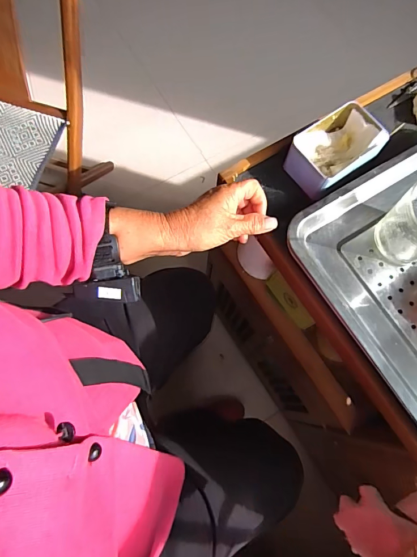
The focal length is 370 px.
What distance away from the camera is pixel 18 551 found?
0.21 meters

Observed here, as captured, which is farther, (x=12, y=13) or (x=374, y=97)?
(x=12, y=13)

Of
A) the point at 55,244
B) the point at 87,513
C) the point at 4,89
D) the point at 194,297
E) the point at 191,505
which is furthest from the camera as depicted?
the point at 4,89

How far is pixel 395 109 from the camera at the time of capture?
57.4cm

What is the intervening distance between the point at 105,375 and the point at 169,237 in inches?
6.46

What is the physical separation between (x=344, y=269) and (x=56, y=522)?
0.38 meters

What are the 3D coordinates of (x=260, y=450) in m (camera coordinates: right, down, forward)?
(0.087, 0.289, 0.631)

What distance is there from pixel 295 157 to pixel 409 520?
40.8 cm

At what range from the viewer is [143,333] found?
594 millimetres

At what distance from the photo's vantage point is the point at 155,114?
1.36m

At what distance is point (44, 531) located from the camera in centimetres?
22.5

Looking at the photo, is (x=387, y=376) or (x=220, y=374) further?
(x=220, y=374)

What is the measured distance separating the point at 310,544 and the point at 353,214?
62.9cm

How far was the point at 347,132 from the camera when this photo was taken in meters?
0.54

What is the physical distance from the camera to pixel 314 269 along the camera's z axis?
43.5 centimetres

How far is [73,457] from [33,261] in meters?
0.20

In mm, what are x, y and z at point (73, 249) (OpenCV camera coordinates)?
(-136, -29, 378)

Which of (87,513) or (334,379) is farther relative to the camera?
(334,379)

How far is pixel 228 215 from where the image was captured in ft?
1.34

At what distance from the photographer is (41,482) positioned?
22.8 cm

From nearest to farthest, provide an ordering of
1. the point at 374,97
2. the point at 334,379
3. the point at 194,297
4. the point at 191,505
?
the point at 191,505 → the point at 374,97 → the point at 334,379 → the point at 194,297

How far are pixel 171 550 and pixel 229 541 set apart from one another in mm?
95

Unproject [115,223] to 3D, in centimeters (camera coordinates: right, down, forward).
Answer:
(-9.7, -5.7, 39.0)
